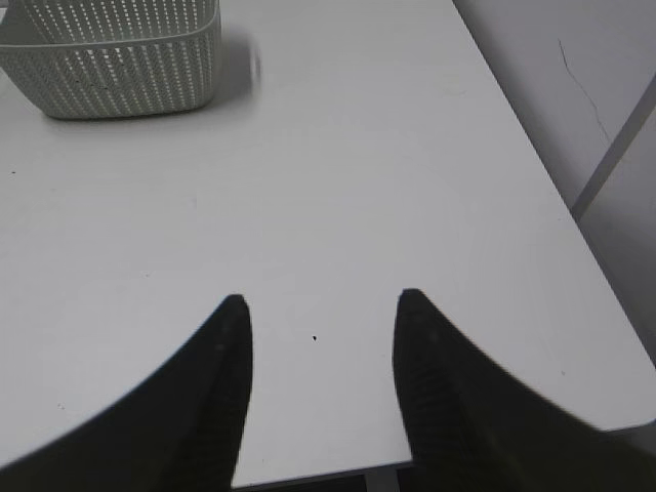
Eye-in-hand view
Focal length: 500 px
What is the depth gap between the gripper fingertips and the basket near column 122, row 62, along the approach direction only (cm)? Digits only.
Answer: 37.7
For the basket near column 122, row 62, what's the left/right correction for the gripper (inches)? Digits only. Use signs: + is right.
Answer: -6.8
